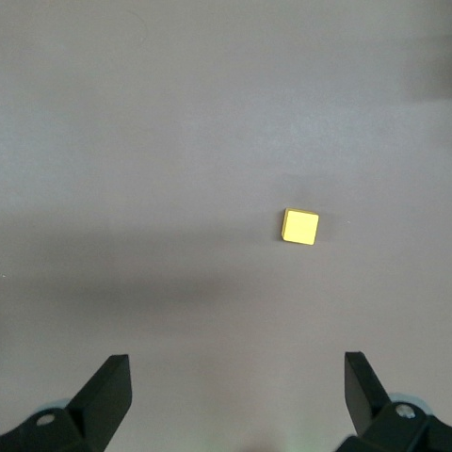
### Let me know whether the block located at [299, 227] exceeds 25 millimetres in width.
yes

### Find the depth of the block located at [299, 227]. Give it in millimetres. Spell it out.
five hundred ninety-two millimetres

